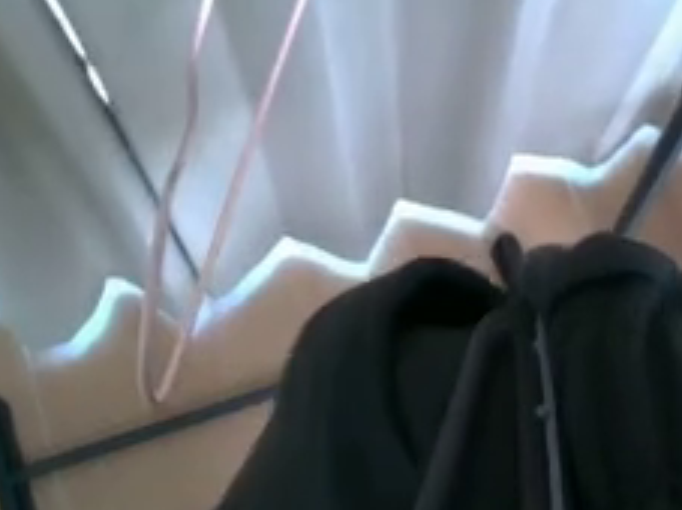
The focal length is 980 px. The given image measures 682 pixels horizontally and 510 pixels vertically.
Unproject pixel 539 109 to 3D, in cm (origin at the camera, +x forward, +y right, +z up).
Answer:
(139.2, 28.1, 20.6)

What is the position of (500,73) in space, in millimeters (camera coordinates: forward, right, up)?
(1149, 185, 209)

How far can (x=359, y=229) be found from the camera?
55.71 inches

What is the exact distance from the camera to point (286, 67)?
1066 mm

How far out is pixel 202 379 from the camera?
1.442m

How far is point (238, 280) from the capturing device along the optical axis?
4.860 feet

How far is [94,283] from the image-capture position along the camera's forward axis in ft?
4.680

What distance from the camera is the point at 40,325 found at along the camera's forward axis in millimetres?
1373

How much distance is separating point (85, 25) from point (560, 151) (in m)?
0.818

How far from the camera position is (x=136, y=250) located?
1.275m

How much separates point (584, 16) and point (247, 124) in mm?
418

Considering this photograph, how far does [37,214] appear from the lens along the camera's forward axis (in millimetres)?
1206

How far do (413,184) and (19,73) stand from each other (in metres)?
0.659

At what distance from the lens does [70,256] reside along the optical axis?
1326 mm

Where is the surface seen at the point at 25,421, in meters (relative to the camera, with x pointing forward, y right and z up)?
(1.429, -0.429, -0.233)
